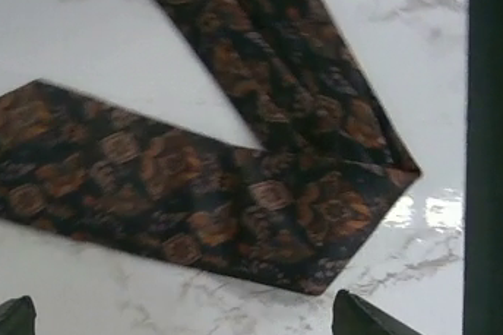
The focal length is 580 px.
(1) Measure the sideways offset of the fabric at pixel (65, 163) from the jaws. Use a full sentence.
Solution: Laterally, the fabric at pixel (65, 163) lies away from the gripper tips by 6 centimetres to the left.
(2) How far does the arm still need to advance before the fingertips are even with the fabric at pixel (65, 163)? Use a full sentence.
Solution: To be level with the fabric at pixel (65, 163), the gripper must still advance 14 centimetres.
